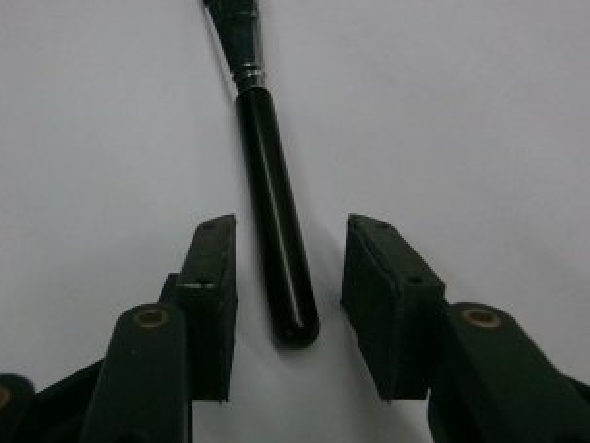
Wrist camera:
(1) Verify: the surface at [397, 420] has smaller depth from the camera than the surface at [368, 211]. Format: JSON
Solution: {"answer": true}
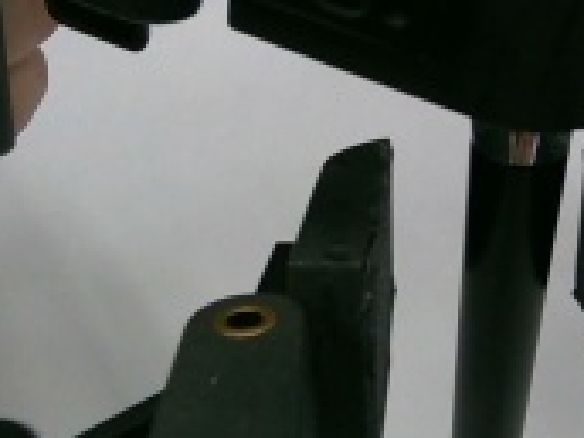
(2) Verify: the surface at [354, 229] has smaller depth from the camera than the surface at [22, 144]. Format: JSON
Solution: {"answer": true}
